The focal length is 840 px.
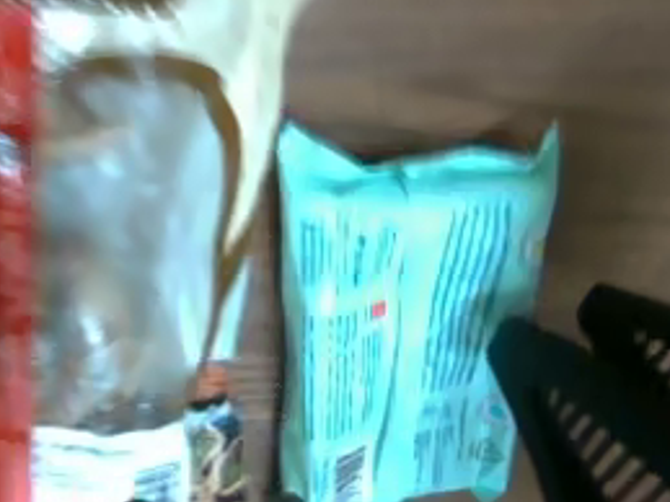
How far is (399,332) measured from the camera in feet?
0.770

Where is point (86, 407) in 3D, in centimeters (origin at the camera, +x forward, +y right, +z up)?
(19.7, -6.0, -3.8)

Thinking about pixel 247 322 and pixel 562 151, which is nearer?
pixel 247 322

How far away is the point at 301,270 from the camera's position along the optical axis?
21.7 cm

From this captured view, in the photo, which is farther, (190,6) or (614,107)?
(614,107)

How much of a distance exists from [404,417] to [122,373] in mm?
90

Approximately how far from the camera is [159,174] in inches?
7.60

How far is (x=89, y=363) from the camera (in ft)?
0.636

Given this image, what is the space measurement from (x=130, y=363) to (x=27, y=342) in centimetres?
3.2

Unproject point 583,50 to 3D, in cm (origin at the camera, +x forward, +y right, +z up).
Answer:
(25.0, 6.8, 5.7)

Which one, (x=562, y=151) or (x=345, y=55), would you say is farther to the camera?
(x=562, y=151)

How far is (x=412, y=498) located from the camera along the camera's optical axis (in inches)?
11.44

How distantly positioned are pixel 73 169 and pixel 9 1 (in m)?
0.038

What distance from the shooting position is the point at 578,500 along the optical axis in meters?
0.217

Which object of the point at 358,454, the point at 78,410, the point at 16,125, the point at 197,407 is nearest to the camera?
the point at 16,125

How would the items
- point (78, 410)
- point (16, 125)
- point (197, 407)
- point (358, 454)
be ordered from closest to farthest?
point (16, 125) < point (78, 410) < point (197, 407) < point (358, 454)

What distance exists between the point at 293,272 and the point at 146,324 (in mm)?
41

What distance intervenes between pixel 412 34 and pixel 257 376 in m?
0.105

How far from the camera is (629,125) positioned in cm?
26.7

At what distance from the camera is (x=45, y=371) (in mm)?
187

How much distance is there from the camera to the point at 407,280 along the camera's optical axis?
22.6 cm

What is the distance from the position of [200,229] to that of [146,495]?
70mm

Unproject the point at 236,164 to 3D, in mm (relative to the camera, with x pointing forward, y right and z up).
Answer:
(207, -25, 21)
